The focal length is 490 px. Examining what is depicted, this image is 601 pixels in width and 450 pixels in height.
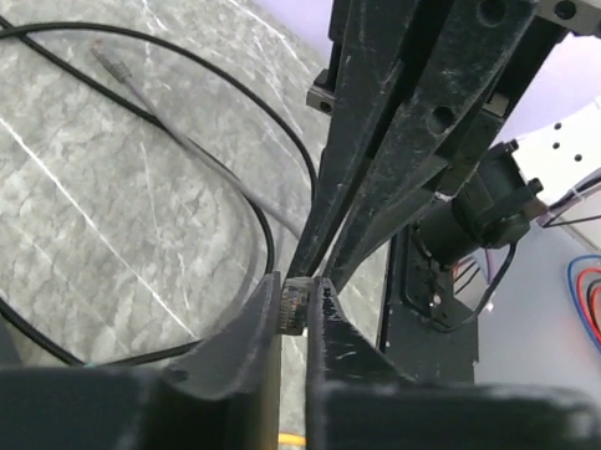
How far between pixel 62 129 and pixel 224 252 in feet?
0.504

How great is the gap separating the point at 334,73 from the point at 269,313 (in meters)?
0.130

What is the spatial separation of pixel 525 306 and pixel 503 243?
208mm

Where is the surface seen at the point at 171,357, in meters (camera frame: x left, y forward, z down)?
(0.084, 0.318, 0.086)

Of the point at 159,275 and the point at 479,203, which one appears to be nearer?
the point at 159,275

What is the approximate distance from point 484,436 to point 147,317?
32.6 cm

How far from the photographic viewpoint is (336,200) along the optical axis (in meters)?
0.161

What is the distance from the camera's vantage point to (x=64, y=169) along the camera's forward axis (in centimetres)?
35.6

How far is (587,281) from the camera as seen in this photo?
0.785m

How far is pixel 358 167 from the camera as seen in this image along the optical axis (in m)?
0.159

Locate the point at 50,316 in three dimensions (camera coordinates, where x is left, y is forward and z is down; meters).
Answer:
(0.151, 0.298, 0.055)

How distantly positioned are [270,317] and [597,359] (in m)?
0.730

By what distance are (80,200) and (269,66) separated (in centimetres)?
31.7

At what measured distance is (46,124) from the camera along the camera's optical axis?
1.208ft

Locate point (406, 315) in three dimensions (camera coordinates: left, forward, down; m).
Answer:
(-0.105, 0.479, 0.090)

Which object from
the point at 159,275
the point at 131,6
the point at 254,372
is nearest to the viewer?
the point at 254,372

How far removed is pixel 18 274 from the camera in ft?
0.986

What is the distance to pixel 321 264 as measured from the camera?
0.571ft

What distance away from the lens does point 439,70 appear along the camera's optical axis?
0.466 ft

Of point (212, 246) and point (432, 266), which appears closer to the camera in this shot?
point (212, 246)

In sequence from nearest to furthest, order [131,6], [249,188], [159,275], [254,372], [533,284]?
1. [254,372]
2. [159,275]
3. [249,188]
4. [131,6]
5. [533,284]

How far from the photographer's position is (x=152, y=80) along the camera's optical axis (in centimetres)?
45.9

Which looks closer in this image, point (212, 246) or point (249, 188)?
point (212, 246)
